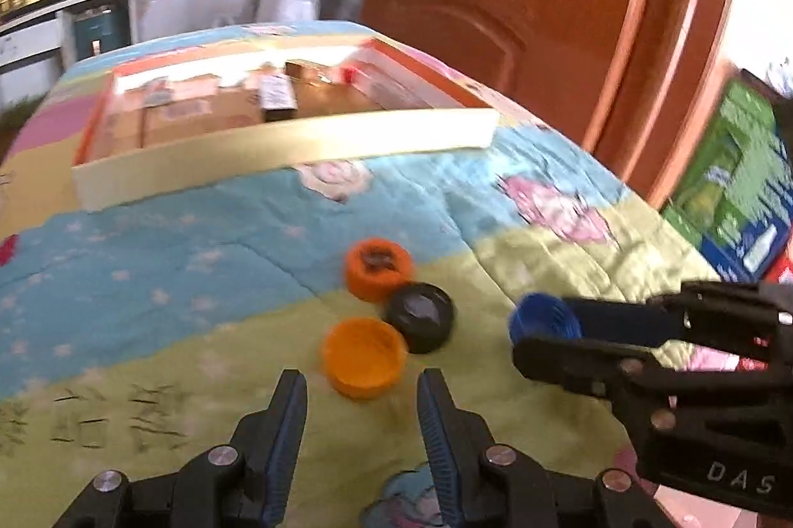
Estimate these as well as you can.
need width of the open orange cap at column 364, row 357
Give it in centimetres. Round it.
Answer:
Approximately 3 centimetres
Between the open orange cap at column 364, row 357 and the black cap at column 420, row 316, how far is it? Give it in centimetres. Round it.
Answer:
Approximately 3 centimetres
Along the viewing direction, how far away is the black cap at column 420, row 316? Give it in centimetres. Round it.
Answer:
Approximately 16 centimetres
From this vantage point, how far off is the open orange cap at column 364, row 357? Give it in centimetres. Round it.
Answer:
Approximately 15 centimetres
